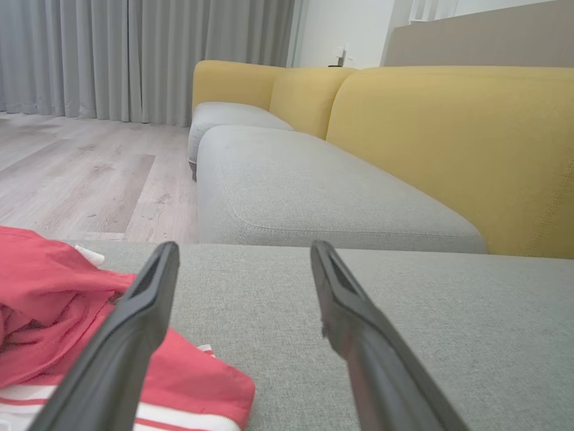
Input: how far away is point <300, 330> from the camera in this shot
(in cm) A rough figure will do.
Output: approx. 27 cm
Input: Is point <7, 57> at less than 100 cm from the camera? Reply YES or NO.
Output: NO
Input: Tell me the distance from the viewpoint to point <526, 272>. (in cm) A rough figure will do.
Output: approx. 46 cm
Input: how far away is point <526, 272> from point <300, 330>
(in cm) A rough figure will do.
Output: approx. 36 cm
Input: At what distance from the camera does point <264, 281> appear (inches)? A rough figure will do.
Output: approx. 13 in
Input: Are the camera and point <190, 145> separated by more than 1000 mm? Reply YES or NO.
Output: YES
